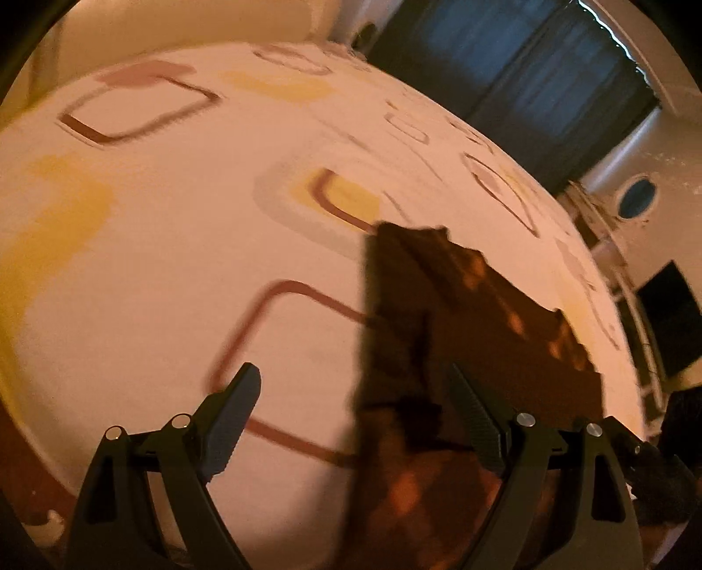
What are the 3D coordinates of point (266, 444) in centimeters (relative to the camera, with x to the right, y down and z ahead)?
(-4.3, 7.5, 11.3)

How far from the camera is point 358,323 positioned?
0.176 meters

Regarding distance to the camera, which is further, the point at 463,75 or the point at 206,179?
the point at 463,75

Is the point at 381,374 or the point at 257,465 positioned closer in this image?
the point at 257,465

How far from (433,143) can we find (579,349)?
20.05 inches

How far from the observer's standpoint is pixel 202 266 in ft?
0.487

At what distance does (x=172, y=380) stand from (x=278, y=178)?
7.61 inches

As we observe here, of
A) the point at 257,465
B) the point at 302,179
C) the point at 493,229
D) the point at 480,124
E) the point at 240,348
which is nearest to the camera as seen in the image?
the point at 257,465

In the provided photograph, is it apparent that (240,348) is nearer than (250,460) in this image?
No

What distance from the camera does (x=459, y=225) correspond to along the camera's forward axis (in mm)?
326

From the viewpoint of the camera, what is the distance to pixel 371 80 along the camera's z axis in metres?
0.758

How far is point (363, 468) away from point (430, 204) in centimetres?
30.0

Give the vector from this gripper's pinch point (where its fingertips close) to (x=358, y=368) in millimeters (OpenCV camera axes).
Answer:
(3, 11, 28)

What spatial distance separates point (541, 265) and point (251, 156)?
0.511 m

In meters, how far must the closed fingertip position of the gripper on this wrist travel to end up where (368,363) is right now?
0.034

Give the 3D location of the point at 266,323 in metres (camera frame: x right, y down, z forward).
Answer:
(-0.050, 0.017, 0.149)

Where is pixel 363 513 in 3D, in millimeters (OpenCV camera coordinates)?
(5, 114, 105)

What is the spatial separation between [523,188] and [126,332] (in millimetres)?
1085

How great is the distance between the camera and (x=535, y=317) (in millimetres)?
286

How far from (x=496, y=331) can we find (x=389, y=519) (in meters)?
0.189

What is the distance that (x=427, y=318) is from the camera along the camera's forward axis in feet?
0.619

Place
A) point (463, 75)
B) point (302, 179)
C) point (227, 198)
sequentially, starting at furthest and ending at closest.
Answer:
point (463, 75), point (302, 179), point (227, 198)

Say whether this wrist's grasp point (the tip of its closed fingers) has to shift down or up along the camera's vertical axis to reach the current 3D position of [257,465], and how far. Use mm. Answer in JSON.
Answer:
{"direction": "down", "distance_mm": 49}

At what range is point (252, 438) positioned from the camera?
11.2cm

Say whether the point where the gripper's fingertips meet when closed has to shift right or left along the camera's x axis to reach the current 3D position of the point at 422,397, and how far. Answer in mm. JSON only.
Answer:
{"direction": "right", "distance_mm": 43}

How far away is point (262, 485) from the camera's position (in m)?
0.100

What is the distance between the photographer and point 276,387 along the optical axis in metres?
0.132
